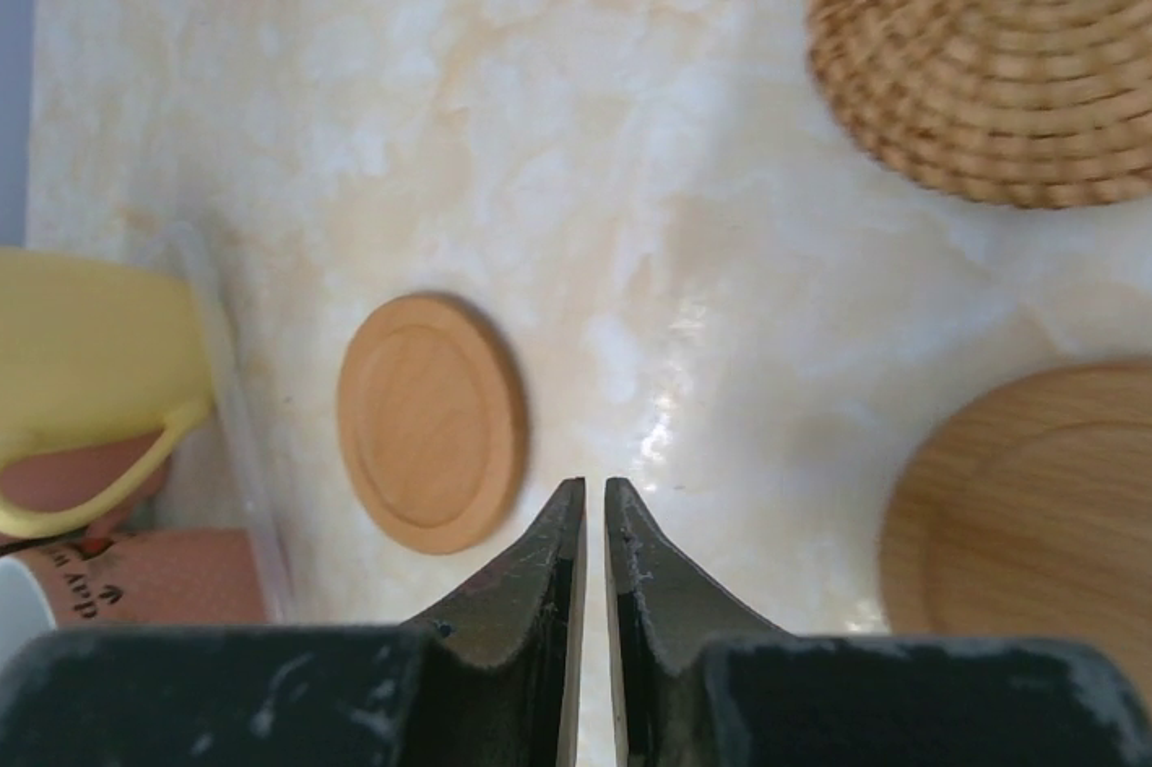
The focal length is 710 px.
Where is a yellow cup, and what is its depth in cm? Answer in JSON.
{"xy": [65, 358], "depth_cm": 25.3}
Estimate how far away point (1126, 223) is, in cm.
13.4
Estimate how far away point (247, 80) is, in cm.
29.4
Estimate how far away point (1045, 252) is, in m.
0.142
